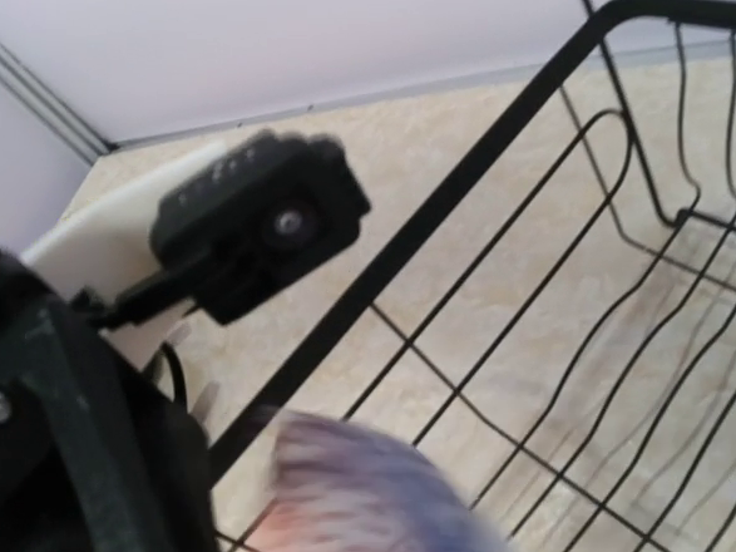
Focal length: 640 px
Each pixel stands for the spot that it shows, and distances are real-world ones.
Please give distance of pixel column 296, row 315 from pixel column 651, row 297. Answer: 25.8 centimeters
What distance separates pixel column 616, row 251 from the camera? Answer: 38.2 centimeters
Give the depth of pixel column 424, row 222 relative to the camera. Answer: 26.0 centimeters
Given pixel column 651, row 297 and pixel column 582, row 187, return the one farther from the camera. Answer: pixel column 582, row 187
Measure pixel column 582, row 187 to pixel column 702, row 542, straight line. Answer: 24.2 centimeters
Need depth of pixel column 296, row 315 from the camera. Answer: 48.7 centimeters
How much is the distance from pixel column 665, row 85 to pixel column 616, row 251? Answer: 15.0 centimeters
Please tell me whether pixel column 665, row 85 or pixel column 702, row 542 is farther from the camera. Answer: pixel column 665, row 85
